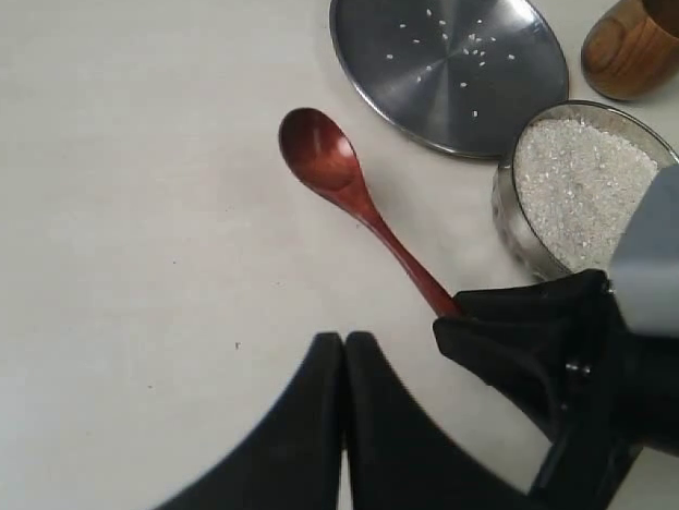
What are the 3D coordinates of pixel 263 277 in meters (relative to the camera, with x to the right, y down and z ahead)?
(-0.046, 0.013, 0.326)

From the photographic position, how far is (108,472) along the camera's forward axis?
0.269 meters

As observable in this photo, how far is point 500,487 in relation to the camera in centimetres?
6.5

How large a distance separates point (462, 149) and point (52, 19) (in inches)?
11.53

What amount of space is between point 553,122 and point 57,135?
0.316 m

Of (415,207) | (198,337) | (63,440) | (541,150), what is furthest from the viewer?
(415,207)

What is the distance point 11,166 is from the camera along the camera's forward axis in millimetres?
311

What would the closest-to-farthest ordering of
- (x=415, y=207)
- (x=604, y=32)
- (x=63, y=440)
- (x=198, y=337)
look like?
(x=63, y=440) < (x=198, y=337) < (x=415, y=207) < (x=604, y=32)

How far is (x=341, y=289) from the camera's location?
336 mm

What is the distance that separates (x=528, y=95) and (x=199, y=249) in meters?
0.288

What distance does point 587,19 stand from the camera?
49.7cm

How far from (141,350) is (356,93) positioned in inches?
9.18

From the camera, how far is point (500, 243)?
379 mm

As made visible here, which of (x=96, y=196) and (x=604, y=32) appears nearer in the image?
(x=96, y=196)

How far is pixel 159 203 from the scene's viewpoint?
0.326 meters

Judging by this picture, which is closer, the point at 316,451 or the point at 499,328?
the point at 316,451

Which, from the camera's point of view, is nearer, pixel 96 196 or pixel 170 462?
pixel 170 462

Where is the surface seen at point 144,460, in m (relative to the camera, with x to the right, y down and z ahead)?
(-0.098, 0.102, 0.275)

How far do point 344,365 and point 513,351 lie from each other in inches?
5.26

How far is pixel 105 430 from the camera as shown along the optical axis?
275mm

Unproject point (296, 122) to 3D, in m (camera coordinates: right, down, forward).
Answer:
(-0.024, -0.076, 0.304)

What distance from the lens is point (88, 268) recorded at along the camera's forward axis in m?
0.301

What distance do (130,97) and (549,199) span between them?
275 mm
